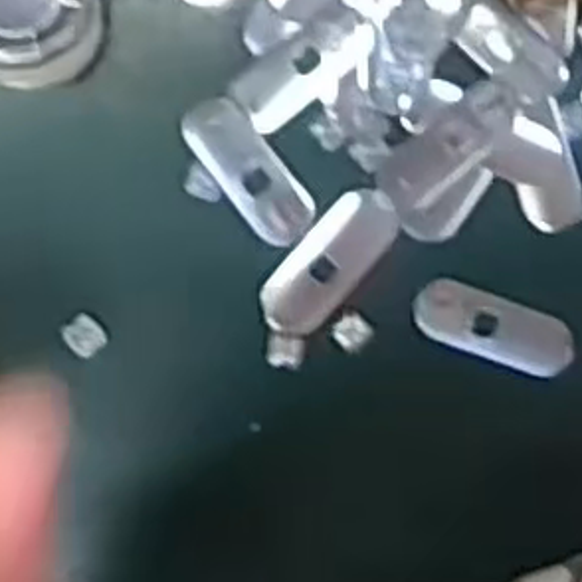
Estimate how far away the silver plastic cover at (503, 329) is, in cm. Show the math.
Opposite edges: (413, 299), (574, 358)
Actual size: about 5.3 cm
Size in the image = sqrt((574 - 413)^2 + (358 - 299)^2) = 171 px
Focal length: about 1340 px
Depth = focal length * actual size / size in the image = 1340 * 5.3 / 171 = 41.5 cm
